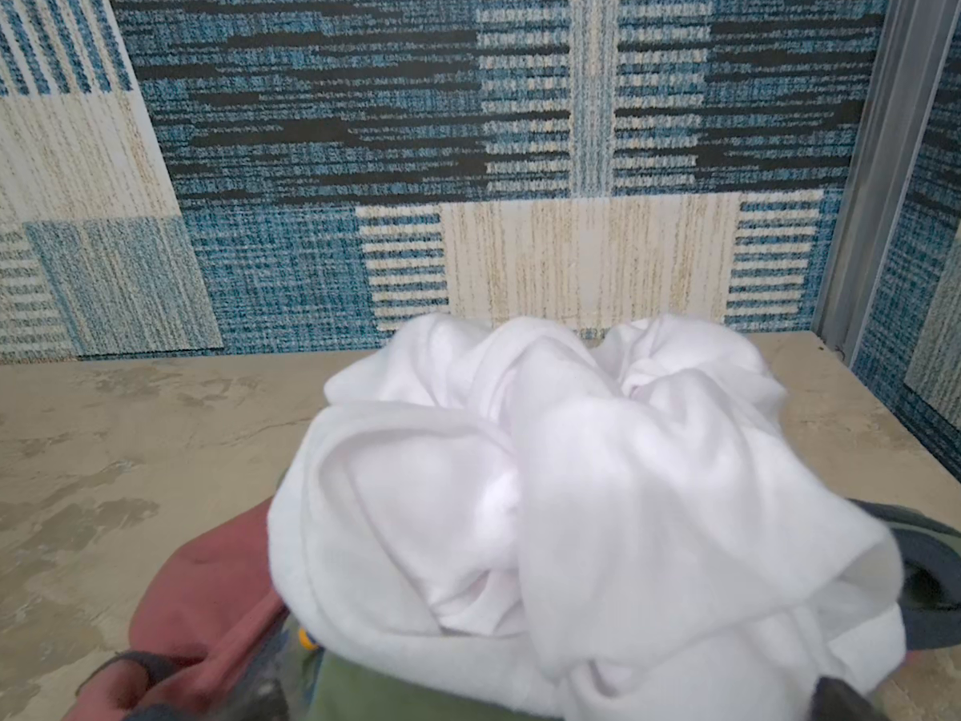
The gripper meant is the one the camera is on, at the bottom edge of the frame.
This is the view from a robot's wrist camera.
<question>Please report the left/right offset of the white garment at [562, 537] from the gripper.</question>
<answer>Lining my fingers up with the white garment takes a sideways move of 0.5 cm right.</answer>
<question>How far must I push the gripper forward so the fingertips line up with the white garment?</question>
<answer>In the gripper's forward direction, the gap from the tips to the white garment measures 2.7 cm.</answer>
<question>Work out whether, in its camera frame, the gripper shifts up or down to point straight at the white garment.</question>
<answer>In this camera frame, the fingers aim at the white garment once they move up.</answer>
